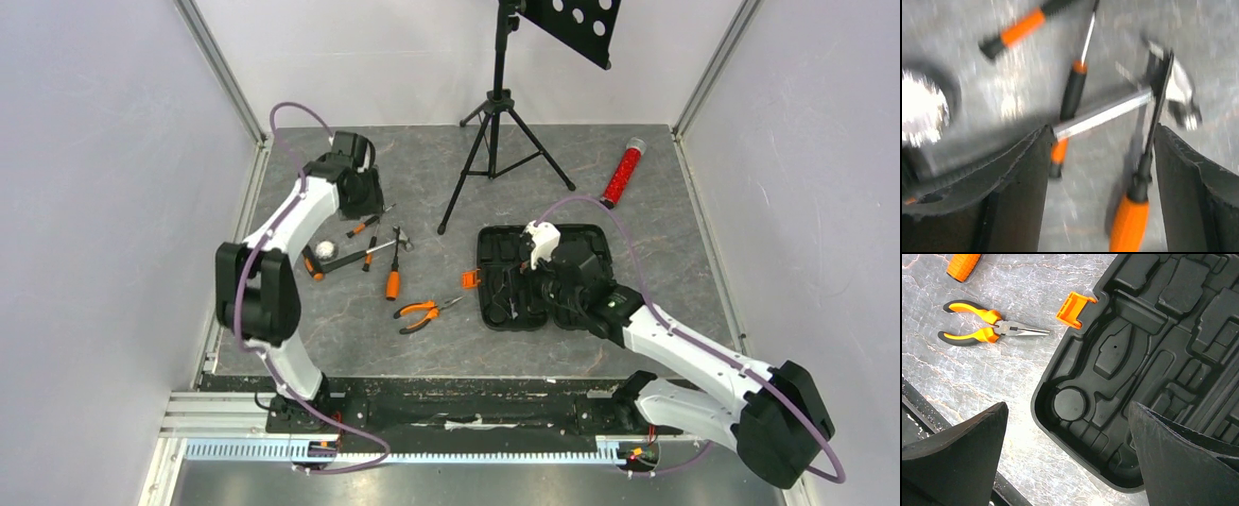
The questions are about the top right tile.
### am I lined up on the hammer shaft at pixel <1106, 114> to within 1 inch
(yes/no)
No.

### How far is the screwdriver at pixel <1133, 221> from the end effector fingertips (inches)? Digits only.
5.8

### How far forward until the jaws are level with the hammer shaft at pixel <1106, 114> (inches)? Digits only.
2.4

